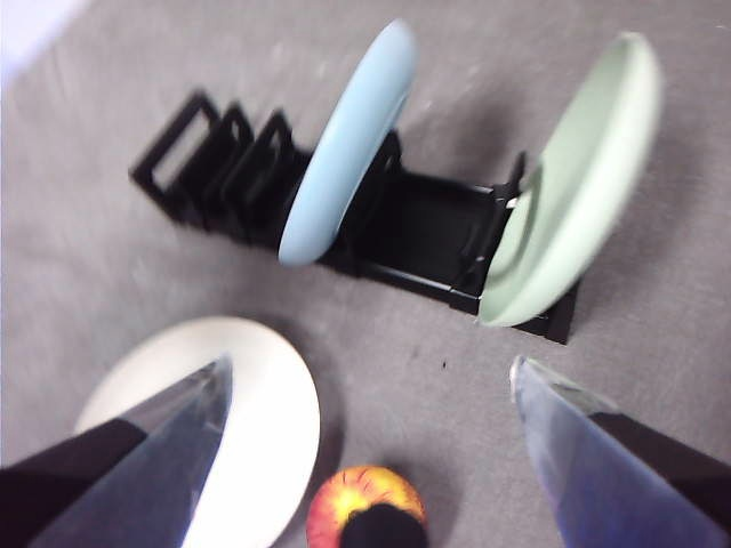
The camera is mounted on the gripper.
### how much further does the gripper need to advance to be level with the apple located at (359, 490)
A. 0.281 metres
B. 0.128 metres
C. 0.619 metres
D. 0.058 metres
B. 0.128 metres

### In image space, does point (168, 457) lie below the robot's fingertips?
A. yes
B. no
A. yes

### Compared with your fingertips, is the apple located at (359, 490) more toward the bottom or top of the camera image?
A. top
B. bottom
B. bottom

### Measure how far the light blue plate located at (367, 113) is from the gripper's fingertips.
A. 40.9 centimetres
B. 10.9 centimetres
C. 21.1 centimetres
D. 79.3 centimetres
C. 21.1 centimetres

